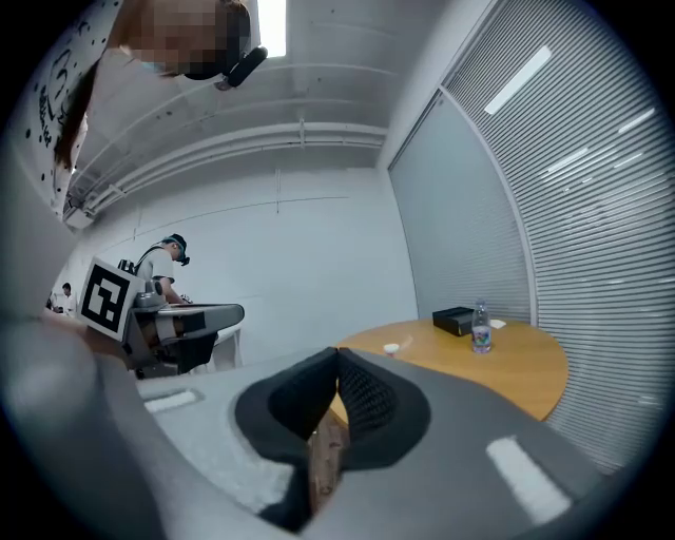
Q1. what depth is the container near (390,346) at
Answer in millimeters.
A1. 541 millimeters

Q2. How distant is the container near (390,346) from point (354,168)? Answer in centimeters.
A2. 228.5 centimeters

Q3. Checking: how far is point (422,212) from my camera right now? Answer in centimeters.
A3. 133.6 centimeters

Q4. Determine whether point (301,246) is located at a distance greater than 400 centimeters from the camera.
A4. No

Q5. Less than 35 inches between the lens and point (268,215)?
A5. No

